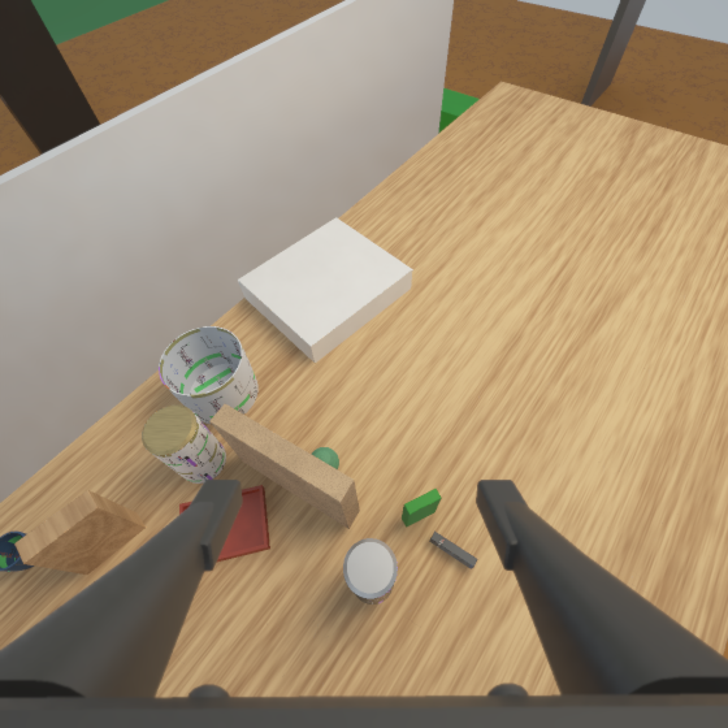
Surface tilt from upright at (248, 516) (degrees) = 90
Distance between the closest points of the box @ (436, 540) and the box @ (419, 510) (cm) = 2.2
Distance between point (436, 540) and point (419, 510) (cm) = 6.2
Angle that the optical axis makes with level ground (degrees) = 57
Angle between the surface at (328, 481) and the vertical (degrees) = 90
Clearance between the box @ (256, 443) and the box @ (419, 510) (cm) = 5.6
